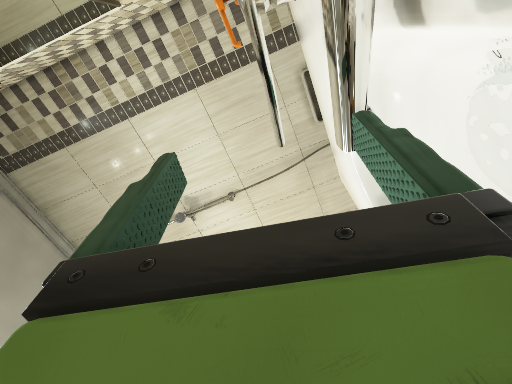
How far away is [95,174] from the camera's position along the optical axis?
1.763m

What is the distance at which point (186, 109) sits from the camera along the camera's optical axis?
5.294ft

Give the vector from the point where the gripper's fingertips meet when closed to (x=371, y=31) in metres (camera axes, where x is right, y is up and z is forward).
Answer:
(0.071, 0.079, 0.007)

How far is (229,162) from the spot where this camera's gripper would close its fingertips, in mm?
1614

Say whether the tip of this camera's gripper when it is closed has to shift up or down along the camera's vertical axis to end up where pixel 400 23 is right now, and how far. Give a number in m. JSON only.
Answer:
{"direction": "up", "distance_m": 0.102}

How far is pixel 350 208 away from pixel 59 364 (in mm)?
2070

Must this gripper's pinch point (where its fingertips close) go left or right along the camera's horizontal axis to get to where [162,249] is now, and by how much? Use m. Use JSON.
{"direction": "left", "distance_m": 0.031}

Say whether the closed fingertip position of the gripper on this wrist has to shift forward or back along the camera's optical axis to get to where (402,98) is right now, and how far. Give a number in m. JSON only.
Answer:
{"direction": "forward", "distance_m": 0.270}

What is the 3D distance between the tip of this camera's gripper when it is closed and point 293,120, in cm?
156.3

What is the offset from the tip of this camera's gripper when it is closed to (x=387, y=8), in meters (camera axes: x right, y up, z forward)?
(0.097, 0.116, 0.041)

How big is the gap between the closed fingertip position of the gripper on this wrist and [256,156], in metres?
1.602

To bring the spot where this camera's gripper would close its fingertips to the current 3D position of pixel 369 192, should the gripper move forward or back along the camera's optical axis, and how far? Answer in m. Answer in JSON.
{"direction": "forward", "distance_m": 0.361}

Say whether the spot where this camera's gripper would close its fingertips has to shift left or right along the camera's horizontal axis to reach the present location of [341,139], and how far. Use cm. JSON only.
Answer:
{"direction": "right", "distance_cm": 6.4}

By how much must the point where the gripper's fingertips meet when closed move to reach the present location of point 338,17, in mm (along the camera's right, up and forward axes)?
(48, 86, 2)

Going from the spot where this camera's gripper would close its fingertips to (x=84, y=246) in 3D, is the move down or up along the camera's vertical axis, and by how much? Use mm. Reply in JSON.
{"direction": "down", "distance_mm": 47}

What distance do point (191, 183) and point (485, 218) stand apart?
72.09 inches

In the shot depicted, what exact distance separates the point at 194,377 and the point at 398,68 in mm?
478

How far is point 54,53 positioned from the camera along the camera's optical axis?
124.4cm

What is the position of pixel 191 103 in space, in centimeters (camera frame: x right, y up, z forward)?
(-35.7, 49.0, 160.0)

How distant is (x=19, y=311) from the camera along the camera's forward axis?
5.149ft
